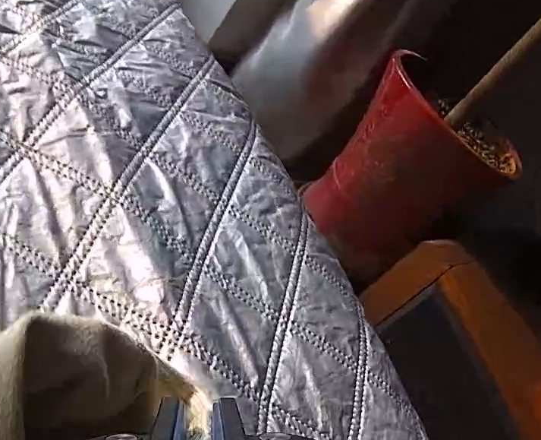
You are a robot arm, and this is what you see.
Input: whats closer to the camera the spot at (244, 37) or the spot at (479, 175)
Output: the spot at (479, 175)
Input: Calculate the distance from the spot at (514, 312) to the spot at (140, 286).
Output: 63.0 cm
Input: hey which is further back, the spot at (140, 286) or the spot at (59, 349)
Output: the spot at (140, 286)
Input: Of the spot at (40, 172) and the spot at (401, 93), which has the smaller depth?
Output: the spot at (40, 172)
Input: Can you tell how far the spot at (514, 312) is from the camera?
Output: 71.3 cm
